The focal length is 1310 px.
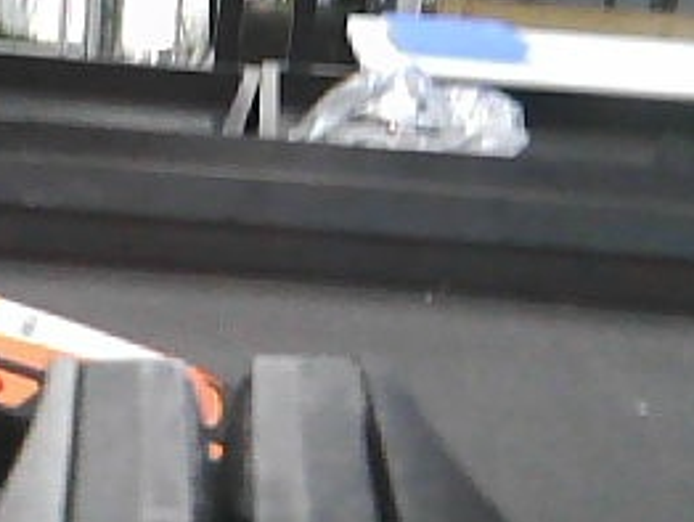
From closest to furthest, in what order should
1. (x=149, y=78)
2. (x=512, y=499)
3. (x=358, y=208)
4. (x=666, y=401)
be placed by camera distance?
(x=512, y=499)
(x=666, y=401)
(x=358, y=208)
(x=149, y=78)

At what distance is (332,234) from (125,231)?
0.156m

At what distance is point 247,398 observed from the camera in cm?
11.0

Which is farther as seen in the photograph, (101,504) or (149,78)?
(149,78)

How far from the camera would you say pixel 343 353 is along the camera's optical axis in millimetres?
876

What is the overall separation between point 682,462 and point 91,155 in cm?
60.7

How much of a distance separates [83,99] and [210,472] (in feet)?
5.908

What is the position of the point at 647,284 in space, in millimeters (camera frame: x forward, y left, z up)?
(1012, -221, -16)

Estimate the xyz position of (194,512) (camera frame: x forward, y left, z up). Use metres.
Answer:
(0.093, 0.011, -0.017)

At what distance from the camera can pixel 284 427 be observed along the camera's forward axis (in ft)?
0.342

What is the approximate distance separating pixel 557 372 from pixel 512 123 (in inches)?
36.34

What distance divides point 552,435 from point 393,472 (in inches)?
27.99

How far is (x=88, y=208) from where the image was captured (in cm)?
97.4

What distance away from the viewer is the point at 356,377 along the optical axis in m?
0.113

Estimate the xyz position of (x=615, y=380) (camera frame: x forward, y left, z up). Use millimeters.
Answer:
(879, -170, -74)

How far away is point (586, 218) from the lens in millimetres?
992

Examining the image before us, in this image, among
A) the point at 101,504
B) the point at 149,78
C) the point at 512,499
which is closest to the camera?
the point at 101,504

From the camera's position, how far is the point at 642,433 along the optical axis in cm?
81.1

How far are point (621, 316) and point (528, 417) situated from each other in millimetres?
206

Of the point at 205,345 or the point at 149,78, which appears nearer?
the point at 205,345

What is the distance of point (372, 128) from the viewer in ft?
5.706

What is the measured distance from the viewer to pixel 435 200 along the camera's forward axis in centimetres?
98.4

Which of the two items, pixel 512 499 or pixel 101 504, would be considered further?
pixel 512 499
